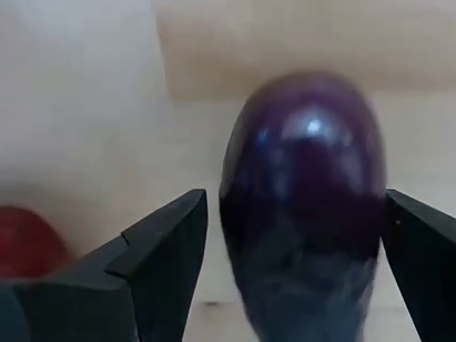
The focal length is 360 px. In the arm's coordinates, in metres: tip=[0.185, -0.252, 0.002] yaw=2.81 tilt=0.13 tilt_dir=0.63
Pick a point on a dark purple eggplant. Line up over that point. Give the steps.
Dark purple eggplant: at (303, 203)
Spot straight below the gripper: (297, 207)
Offset right in the picture ≈ 0.000 m
Offset up in the picture ≈ 0.015 m
Picture right, in the arm's axes = (cos(yaw), sin(yaw)) = (cos(2.81), sin(2.81)) = (-0.946, 0.326)
Picture up, in the arm's axes = (-sin(yaw), cos(yaw)) = (-0.326, -0.946)
Move = offset right · picture right + offset up · picture up = 0.000 · (-0.946, 0.326) + 0.015 · (-0.326, -0.946) = (-0.005, -0.014) m
New position = tip + move = (0.185, -0.252) + (-0.005, -0.014) = (0.180, -0.266) m
Length of the move = √((-0.005)² + (-0.014)²) = 0.015 m
Lined up already (within 0.02 m)? 0.015 < 0.02, so yes
